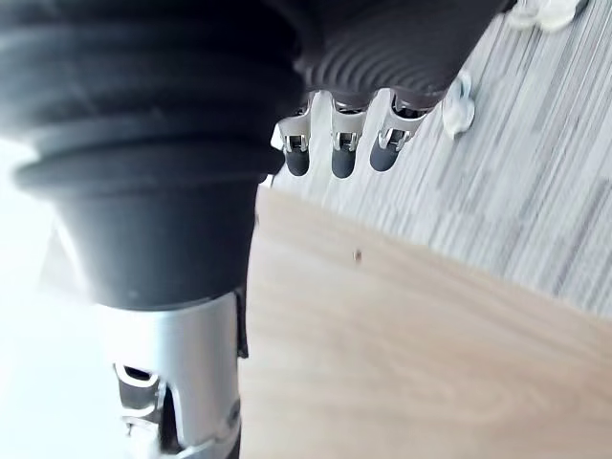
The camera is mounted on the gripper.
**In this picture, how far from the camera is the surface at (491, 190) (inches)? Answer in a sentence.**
Seen from the camera, the surface at (491, 190) lies at a depth of 33.3 in.

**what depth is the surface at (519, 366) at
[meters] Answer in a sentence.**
In this image, the depth of the surface at (519, 366) is roughly 0.324 m.

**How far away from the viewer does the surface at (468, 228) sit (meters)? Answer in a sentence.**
Looking through the camera, the surface at (468, 228) is about 0.886 m away.

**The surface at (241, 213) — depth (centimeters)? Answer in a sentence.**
The surface at (241, 213) lies at roughly 6.2 cm from the camera.

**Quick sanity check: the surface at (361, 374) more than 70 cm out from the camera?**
no

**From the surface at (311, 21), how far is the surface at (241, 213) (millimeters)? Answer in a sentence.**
The actual distance between the surface at (311, 21) and the surface at (241, 213) is close to 42 mm.

